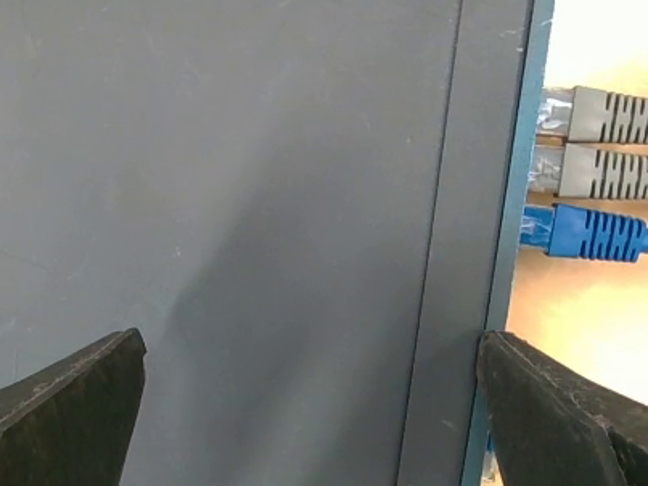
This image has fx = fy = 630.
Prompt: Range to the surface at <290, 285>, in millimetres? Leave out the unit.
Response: 154

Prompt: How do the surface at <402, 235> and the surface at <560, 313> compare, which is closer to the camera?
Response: surface at <402, 235>

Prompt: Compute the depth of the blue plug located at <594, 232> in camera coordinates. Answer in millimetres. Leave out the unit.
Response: 150

